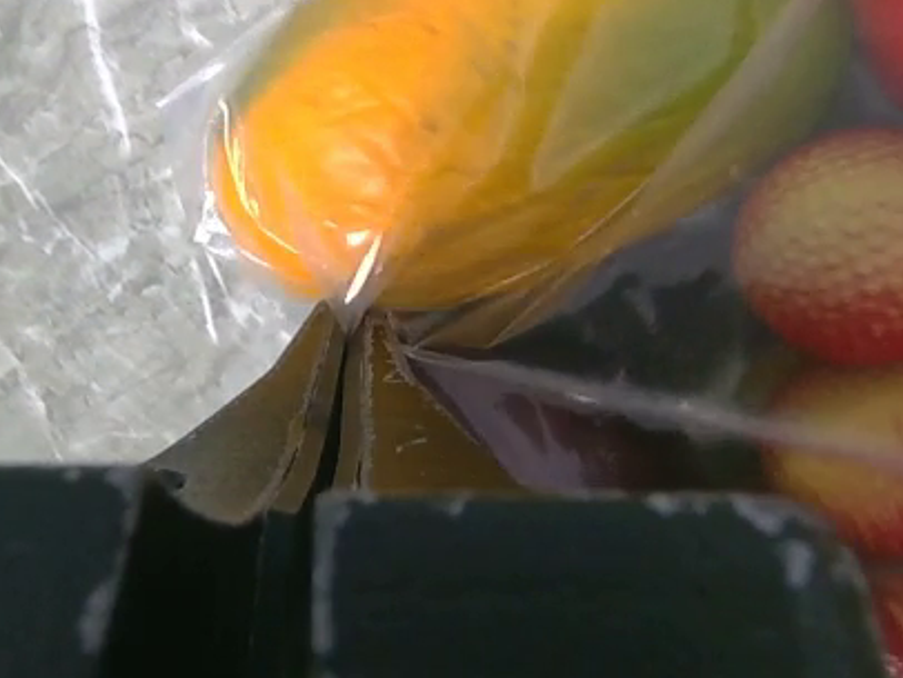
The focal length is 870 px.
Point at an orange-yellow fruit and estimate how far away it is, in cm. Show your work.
Location: (872, 250)
Edge pixels: (875, 130), (875, 363)
Apparent span = 363 - 130 = 233 px
Physical span: about 3.5 cm
Distance = focal length * physical span / apparent span = 870 * 3.5 / 233 = 13.1 cm
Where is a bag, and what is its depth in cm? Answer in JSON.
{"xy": [695, 150], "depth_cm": 13.7}
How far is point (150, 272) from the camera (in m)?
0.228
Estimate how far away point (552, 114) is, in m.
0.133
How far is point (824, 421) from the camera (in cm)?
13.9
